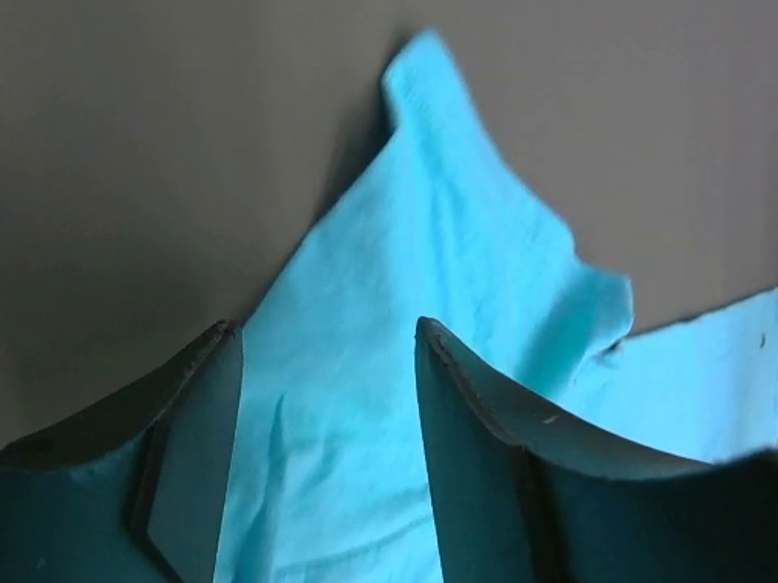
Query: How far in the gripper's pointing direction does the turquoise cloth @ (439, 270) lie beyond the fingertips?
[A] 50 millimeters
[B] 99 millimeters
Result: [A] 50 millimeters
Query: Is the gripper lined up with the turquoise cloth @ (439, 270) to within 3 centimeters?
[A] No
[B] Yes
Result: [A] No
